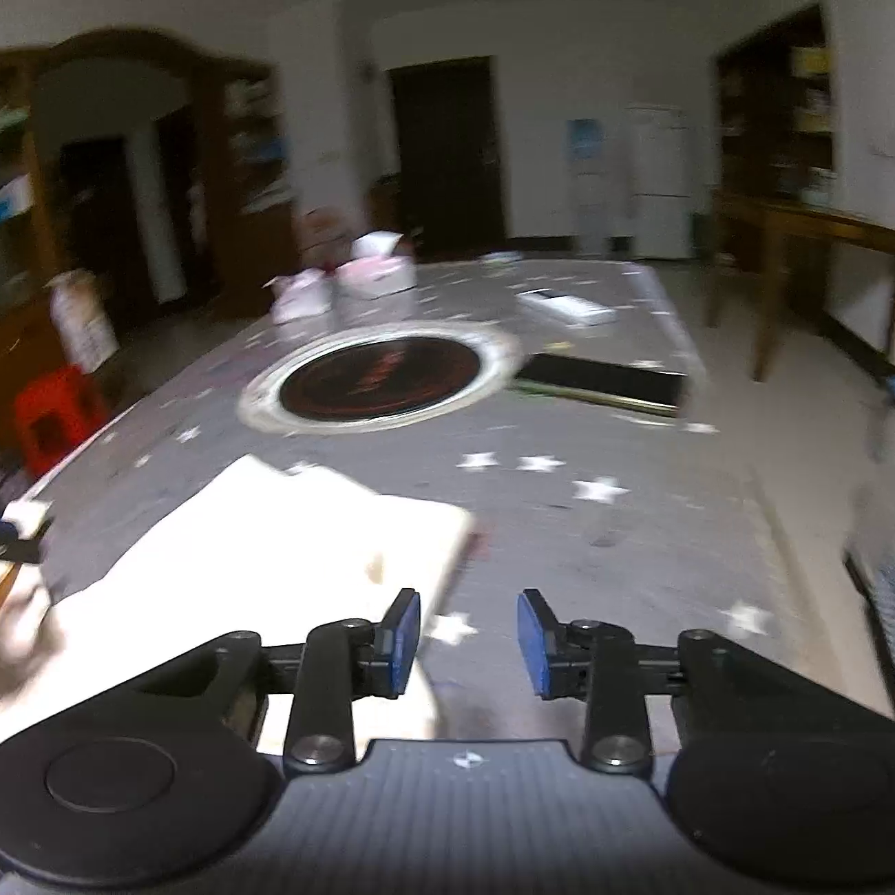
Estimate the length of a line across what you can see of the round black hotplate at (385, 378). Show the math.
Actual span ≈ 23.2 cm
Edge pixels: (277, 395), (481, 363)
Span in pixels = √((481 - 277)² + (395 - 363)²) = 206 px
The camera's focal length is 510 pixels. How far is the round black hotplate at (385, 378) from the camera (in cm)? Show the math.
Depth = focal length × actual span / span in pixels = 510 × 23.2 / 206 = 57.4 cm
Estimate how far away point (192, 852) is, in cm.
3.4
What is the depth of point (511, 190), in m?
4.290
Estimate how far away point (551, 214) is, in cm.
436.0
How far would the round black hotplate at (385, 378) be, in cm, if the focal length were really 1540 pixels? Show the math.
Depth = focal length × actual span / span in pixels = 1540 × 23.2 / 206 = 173.4 cm
